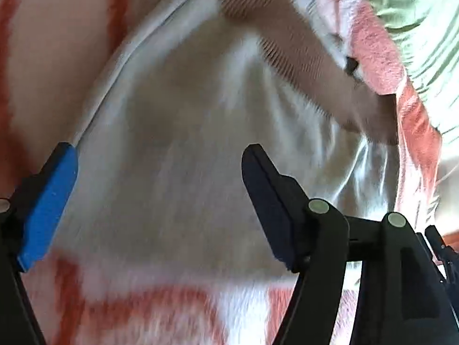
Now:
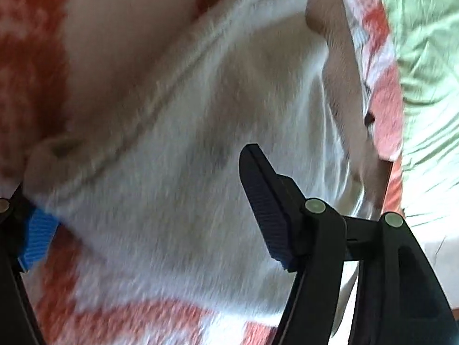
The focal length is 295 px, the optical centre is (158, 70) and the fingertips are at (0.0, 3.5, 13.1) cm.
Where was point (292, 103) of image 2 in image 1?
[217, 104]
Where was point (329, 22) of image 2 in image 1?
[255, 5]
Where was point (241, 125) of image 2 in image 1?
[160, 146]
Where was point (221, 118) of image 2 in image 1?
[138, 148]
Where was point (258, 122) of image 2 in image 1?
[176, 138]
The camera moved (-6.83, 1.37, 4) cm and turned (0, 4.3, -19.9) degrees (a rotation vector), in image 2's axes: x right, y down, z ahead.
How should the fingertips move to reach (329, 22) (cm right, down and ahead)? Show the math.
Same point in image 1: (255, 5)
Lens distortion: too large to triangulate
Depth: about 22.6 cm
Right of the camera: about 15.1 cm
Down from the camera: about -4.2 cm
Offset = (right, down, depth) - fingertips = (15.1, -4.2, 22.6) - (0.0, 3.5, 13.1) = (15.1, -7.7, 9.5) cm
Between the fingers? no
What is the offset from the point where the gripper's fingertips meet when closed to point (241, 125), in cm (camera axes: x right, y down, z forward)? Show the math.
Same point in image 1: (160, 146)
Lens distortion: small
Without the rotation = (160, 146) rotated by (0, -4.3, 19.9) degrees = (112, 139)
Parallax in x = 112 - 241 = -129 px
Pixels from centre = 112 - 158 = -46 px
Depth = (focal length * move right - pixels from centre * move ahead) / parallax = (295 * (-6.83) - (-46) * 4) / (-129) = (-2014.85 - (-184)) / (-129) = -1830.85 / (-129) = 14.2 cm
Right of the camera: about 4.1 cm
Down from the camera: about 2.8 cm
Offset = (right, down, depth) - fingertips = (4.1, 2.8, 14.2) - (0.0, 3.5, 13.1) = (4.1, -0.7, 1.1) cm
Between the fingers? maybe
